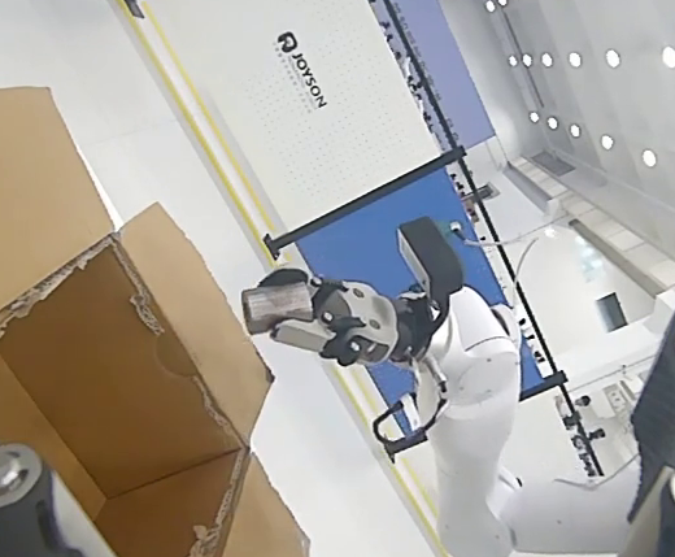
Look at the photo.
Measured from the camera, the spot at pixel (430,165) is 3.1 m away.
Between the spot at pixel (12,207) and the spot at pixel (362,173), the one that comes first in depth is the spot at pixel (12,207).
The camera is separated from the spot at pixel (178,291) by 0.6 m.
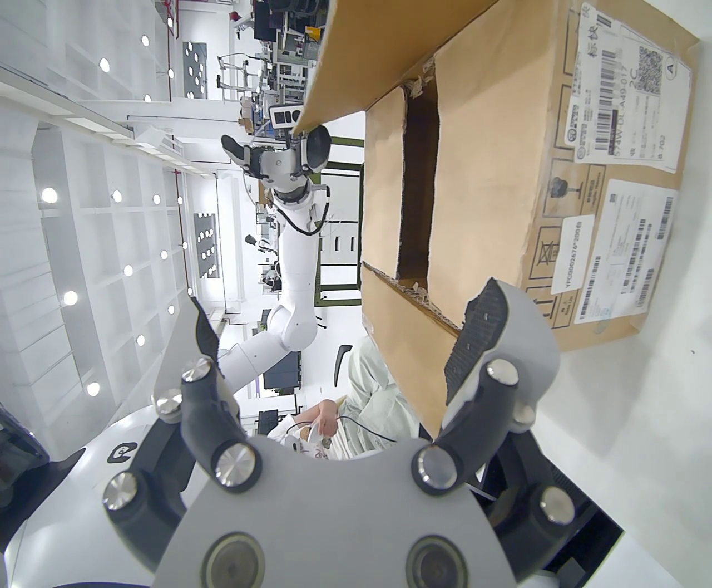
Measured from the camera, the spot at pixel (96,102) is 4.0 m away.
Between the spot at pixel (503,402) and the spot at pixel (88,392), the one that comes first in depth is the spot at pixel (503,402).
The camera is separated from the spot at pixel (416,412) by 0.3 m.
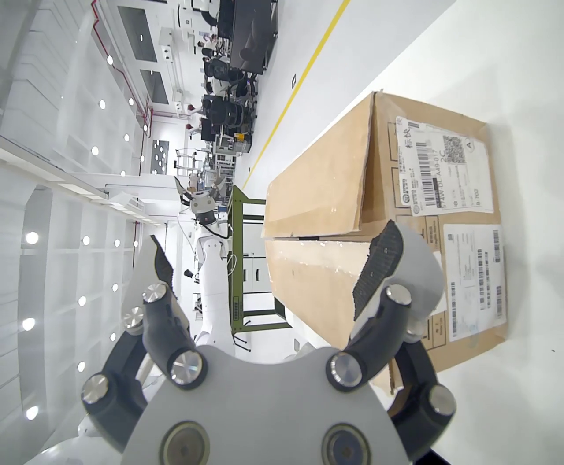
Measured from the camera, the spot at pixel (135,149) is 6.2 m away.
Between the spot at pixel (131,407) and the spot at pixel (52,86), the one that comes first in depth is the spot at pixel (131,407).
The camera is separated from the spot at pixel (117,101) by 5.4 m.
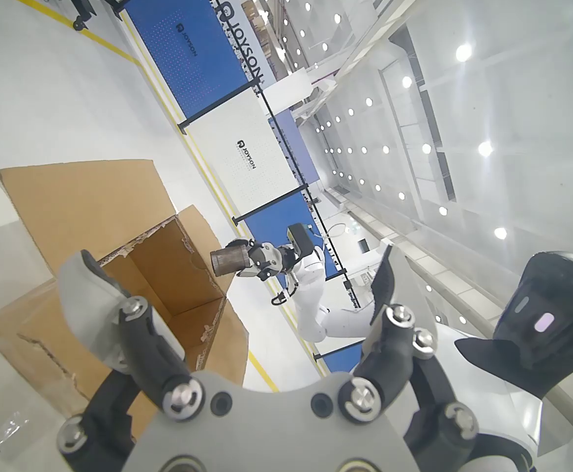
Measured from the camera, the spot at pixel (440,186) is 5.9 m away.
Between the spot at pixel (485,252) and the spot at pixel (290,151), the one that comes first in depth is the spot at pixel (290,151).
The camera is separated from the spot at pixel (350,2) by 5.0 m.
